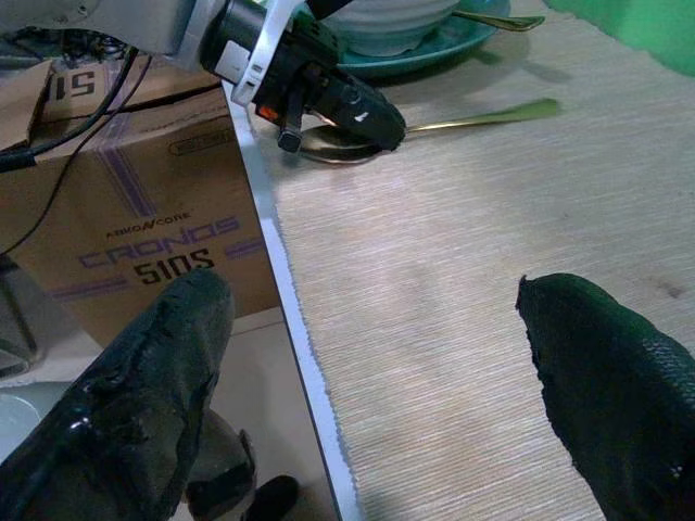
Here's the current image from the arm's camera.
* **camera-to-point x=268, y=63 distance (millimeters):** 236
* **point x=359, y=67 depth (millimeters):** 324
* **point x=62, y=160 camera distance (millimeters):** 634
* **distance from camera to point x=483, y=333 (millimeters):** 200
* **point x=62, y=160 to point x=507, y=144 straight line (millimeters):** 628
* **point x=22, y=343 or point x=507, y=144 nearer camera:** point x=507, y=144
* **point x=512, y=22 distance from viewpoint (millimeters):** 305
